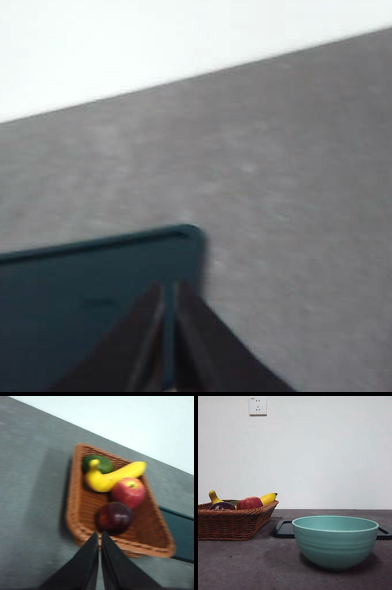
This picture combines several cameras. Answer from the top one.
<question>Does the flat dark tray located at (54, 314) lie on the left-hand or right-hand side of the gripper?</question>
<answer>left</answer>
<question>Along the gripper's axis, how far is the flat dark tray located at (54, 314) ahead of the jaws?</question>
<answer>approximately 0.254 m</answer>
